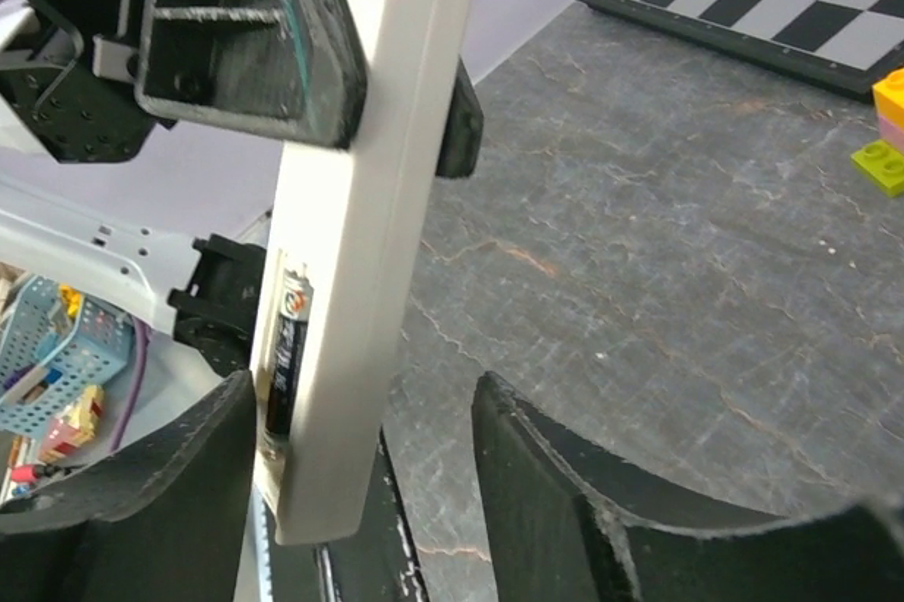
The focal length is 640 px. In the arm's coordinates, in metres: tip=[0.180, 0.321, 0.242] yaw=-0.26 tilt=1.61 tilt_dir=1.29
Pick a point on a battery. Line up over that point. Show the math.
Battery: at (295, 295)
Going straight down, the gripper lands at: (365, 382)
Error right in the image ~ 0.003 m
Error up in the image ~ 0.004 m
Image right, in the arm's axes = (cos(yaw), sin(yaw)) = (cos(-0.26), sin(-0.26)) = (0.966, -0.257)
Image up, in the arm's axes = (-sin(yaw), cos(yaw)) = (0.257, 0.966)
Move = error right * image right + error up * image up = 0.003 * (0.966, -0.257) + 0.004 * (0.257, 0.966) = (0.004, 0.003) m
Target = tip + move = (0.180, 0.321) + (0.004, 0.003) = (0.184, 0.324) m
Distance to move = sqrt(0.004**2 + 0.003**2) = 0.005 m
Lined up before the move (within 0.02 m)? 0.005 < 0.02, so yes
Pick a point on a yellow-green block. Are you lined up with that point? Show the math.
Yellow-green block: at (885, 166)
Going straight down, the gripper lands at: (365, 382)
Error right in the image ~ 0.173 m
Error up in the image ~ 0.190 m
Image right, in the arm's axes = (cos(yaw), sin(yaw)) = (cos(-0.26), sin(-0.26)) = (0.966, -0.257)
Image up, in the arm's axes = (-sin(yaw), cos(yaw)) = (0.257, 0.966)
Move = error right * image right + error up * image up = 0.173 * (0.966, -0.257) + 0.190 * (0.257, 0.966) = (0.216, 0.139) m
Target = tip + move = (0.180, 0.321) + (0.216, 0.139) = (0.396, 0.460) m
Distance to move = sqrt(0.216**2 + 0.139**2) = 0.257 m
Lined up (within 0.02 m)? 0.257 >= 0.02, so no
